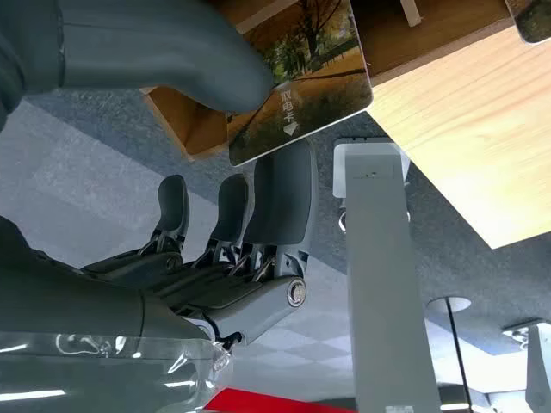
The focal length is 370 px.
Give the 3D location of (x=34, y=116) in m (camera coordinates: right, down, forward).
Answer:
(-0.838, -0.313, 1.335)

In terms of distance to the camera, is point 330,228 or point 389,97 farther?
point 330,228

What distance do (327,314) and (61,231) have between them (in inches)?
69.12

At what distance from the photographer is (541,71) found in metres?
0.265

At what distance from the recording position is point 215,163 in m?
1.490

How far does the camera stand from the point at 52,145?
143.6 cm

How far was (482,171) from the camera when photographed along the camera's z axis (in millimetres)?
350

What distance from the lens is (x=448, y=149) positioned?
1.083ft

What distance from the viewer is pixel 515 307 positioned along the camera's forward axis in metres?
2.544

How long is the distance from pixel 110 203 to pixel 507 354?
3.730m

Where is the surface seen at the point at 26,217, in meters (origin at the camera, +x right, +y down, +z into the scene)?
(-1.163, 0.051, 1.790)

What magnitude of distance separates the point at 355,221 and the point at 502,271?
1.452 m

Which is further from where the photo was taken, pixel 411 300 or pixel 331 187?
pixel 331 187

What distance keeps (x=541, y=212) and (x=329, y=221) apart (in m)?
1.375

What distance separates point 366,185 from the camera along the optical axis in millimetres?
1303

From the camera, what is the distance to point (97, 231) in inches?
73.91

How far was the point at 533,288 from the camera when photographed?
2300 mm

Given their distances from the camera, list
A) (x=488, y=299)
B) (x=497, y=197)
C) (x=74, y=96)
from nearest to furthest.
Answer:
1. (x=497, y=197)
2. (x=74, y=96)
3. (x=488, y=299)

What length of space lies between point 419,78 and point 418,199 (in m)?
1.470

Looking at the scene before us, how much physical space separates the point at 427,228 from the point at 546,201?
59.72 inches

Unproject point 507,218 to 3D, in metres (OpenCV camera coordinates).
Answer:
(0.267, 0.014, 0.408)

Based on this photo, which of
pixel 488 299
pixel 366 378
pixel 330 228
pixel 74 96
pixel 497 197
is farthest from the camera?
pixel 488 299

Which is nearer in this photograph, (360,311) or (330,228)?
(360,311)
